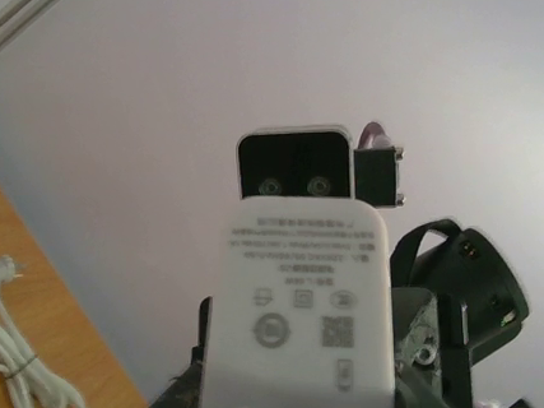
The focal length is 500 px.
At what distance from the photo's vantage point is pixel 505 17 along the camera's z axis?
0.681 meters

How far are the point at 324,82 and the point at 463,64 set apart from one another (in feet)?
0.646

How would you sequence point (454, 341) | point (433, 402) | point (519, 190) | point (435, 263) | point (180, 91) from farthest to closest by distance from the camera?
point (180, 91)
point (519, 190)
point (435, 263)
point (454, 341)
point (433, 402)

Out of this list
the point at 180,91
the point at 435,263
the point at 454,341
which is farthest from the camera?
the point at 180,91

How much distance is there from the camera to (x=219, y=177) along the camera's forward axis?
74.3cm

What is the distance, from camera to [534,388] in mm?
688

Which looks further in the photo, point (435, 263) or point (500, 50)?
point (500, 50)

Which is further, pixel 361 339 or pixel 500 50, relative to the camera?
pixel 500 50

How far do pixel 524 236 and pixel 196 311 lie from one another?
0.486 meters

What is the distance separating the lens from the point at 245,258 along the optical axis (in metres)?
0.089

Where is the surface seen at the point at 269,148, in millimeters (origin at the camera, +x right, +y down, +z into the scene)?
(-1, -20, 182)

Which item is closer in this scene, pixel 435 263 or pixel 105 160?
pixel 435 263

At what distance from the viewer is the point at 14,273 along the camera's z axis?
2.015 ft

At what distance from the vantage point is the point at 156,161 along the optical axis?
758 mm

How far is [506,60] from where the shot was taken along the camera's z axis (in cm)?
68.2

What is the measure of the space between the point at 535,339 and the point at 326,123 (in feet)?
1.408

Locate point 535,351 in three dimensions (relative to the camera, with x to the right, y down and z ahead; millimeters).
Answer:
(376, 210, 685)

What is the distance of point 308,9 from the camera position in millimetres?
722

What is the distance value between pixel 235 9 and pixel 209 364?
0.727 metres

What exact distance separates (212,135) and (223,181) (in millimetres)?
70

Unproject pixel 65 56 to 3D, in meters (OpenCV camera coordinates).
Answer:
(-0.316, -0.226, 0.780)

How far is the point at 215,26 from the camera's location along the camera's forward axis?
2.436ft

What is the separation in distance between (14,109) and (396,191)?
76.6 cm
